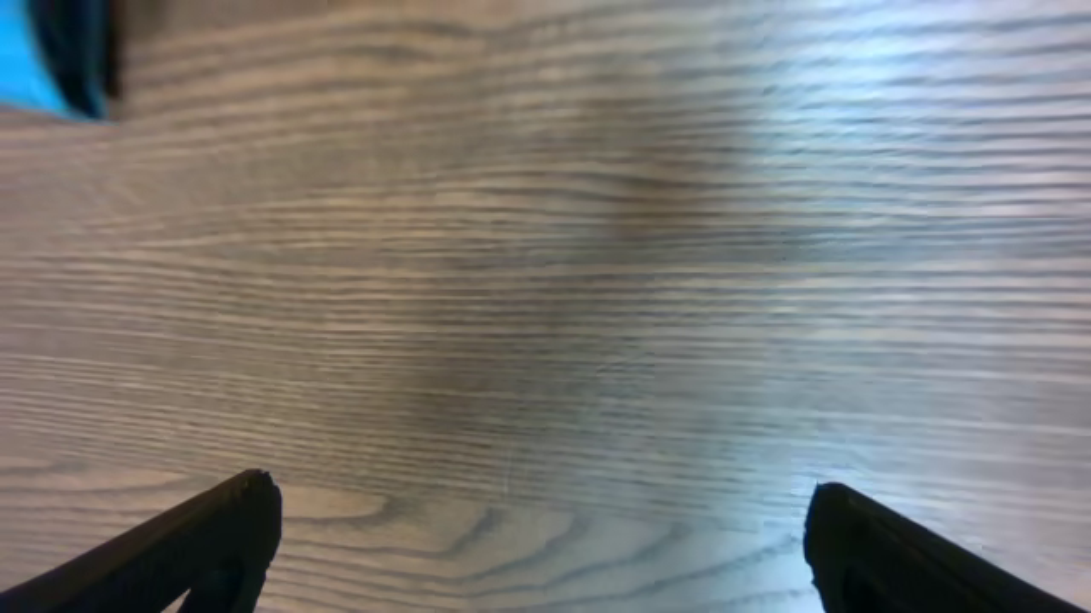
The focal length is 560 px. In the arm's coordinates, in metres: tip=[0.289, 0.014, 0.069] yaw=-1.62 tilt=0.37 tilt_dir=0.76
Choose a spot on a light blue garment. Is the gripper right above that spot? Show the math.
Light blue garment: pixel (55, 31)
Going straight down, the gripper lands at: (612, 372)
Offset right in the picture ≈ -0.163 m
Offset up in the picture ≈ 0.098 m
Picture right, in the arm's axes = (cos(yaw), sin(yaw)) = (cos(-1.62), sin(-1.62)) = (-0.049, -0.999)
Picture up, in the arm's axes = (-sin(yaw), cos(yaw)) = (0.999, -0.049)
Move = offset right × picture right + offset up × picture up = -0.163 × (-0.049, -0.999) + 0.098 × (0.999, -0.049) = (0.106, 0.158) m
New position = tip + move = (0.289, 0.014) + (0.106, 0.158) = (0.395, 0.172) m
Distance to move = √(0.106² + 0.158²) = 0.190 m
Lined up (within 0.02 m)? 0.190 ≥ 0.02, so no
